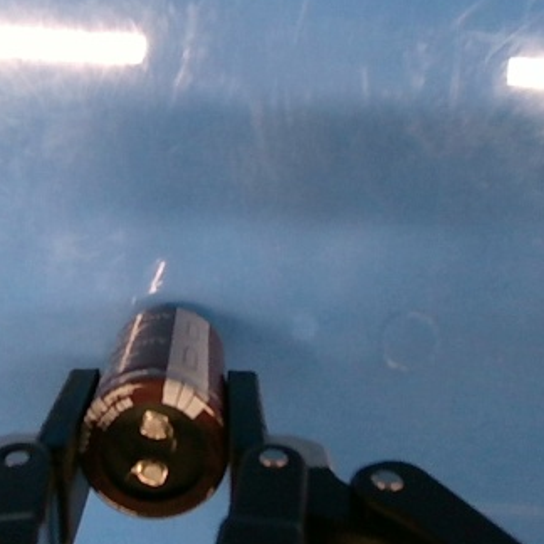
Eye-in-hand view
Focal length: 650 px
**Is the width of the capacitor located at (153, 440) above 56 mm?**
Nope

